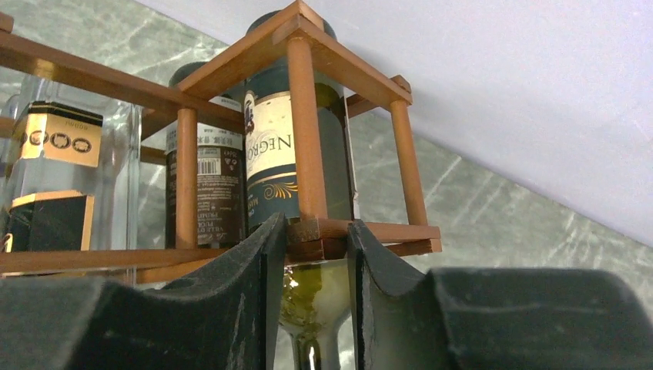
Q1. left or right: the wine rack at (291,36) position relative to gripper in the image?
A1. left

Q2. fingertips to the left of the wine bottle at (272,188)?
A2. no

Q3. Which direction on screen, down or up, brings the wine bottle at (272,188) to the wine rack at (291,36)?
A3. up

